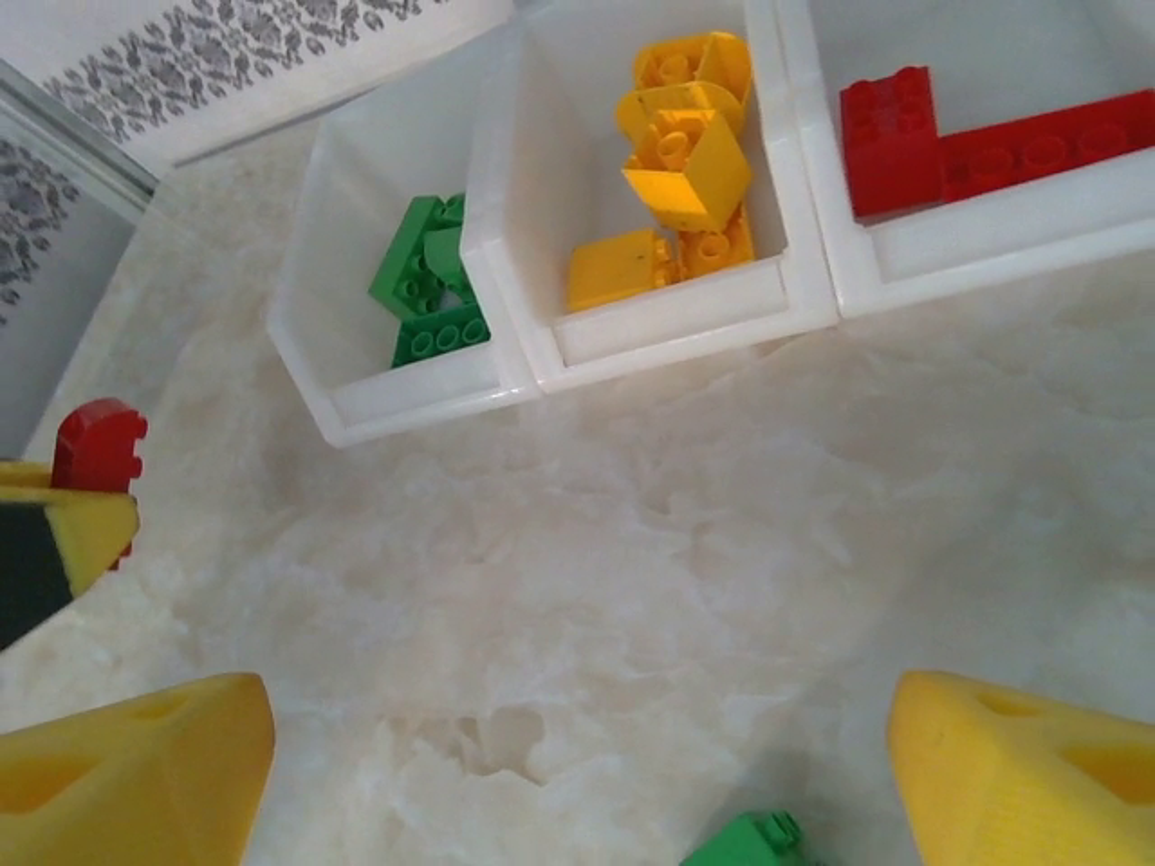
Nudge the yellow brick at x=688, y=170 a little rightward in the picture: are the green lego at x=452, y=329 and the yellow brick at x=688, y=170 then further apart or closer together?
A. further apart
B. closer together
A
Suppose the green lego at x=452, y=329 leans over sideways onto the yellow brick at x=688, y=170. Which side of the green lego at x=452, y=329 should be propped, left or right, camera's view?
A. left
B. right
B
Counting pixel rows from the top of the image, which of the yellow brick at x=688, y=170 or the green lego at x=452, y=329 has the higher row index?
A. the yellow brick
B. the green lego
B
